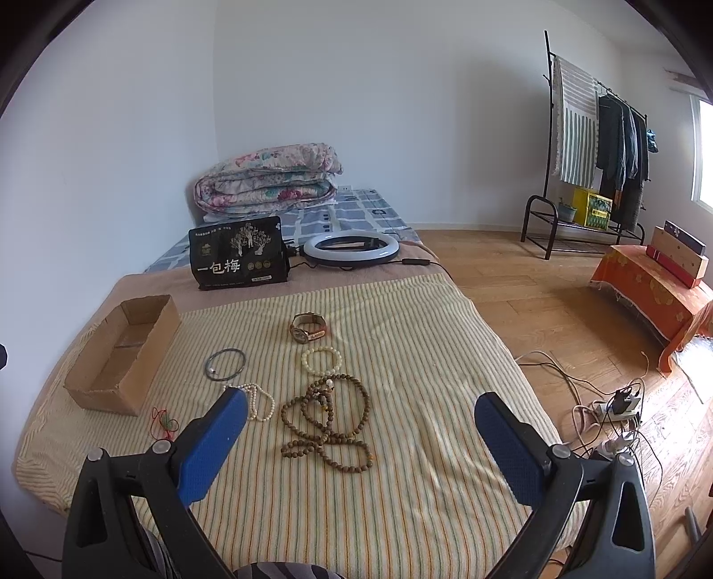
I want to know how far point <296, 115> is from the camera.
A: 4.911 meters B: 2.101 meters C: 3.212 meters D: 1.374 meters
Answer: D
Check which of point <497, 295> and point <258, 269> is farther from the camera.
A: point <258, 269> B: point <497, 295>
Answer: B
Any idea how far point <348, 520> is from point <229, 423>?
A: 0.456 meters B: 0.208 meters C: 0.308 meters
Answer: B
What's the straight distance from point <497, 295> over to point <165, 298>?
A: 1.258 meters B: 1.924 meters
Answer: A
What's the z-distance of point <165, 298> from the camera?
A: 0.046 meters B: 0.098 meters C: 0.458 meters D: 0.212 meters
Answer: C
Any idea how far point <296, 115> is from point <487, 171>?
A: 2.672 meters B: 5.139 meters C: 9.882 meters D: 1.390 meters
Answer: D
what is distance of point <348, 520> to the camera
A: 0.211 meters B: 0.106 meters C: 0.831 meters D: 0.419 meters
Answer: A
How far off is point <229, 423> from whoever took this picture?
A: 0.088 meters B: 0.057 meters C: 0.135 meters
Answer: A
